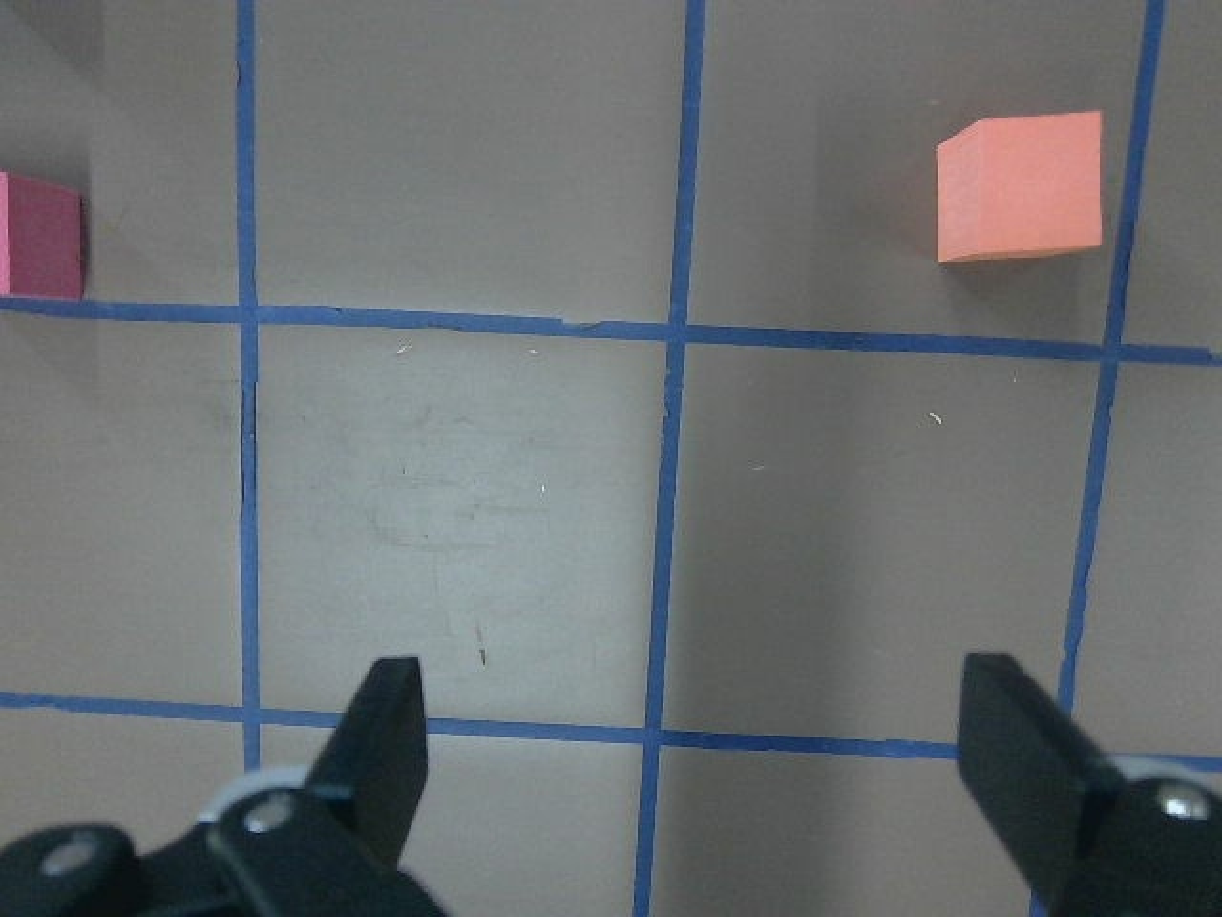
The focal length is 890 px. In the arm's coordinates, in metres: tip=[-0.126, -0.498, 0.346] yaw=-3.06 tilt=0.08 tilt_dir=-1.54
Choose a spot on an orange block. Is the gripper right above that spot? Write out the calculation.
Orange block: at (1016, 176)
Where the gripper would land: (659, 448)
Offset right in the picture ≈ 0.171 m
Offset up in the picture ≈ 0.135 m
Picture right, in the arm's axes = (cos(yaw), sin(yaw)) = (cos(-3.06), sin(-3.06)) = (-0.997, -0.082)
Picture up, in the arm's axes = (-sin(yaw), cos(yaw)) = (0.082, -0.997)
Move = offset right · picture right + offset up · picture up = 0.171 · (-0.997, -0.082) + 0.135 · (0.082, -0.997) = (-0.159, -0.149) m
Target = tip + move = (-0.126, -0.498) + (-0.159, -0.149) = (-0.285, -0.647) m
Length of the move = √((-0.159)² + (-0.149)²) = 0.218 m
Lined up (within 0.02 m)? 0.218 ≥ 0.02, so no
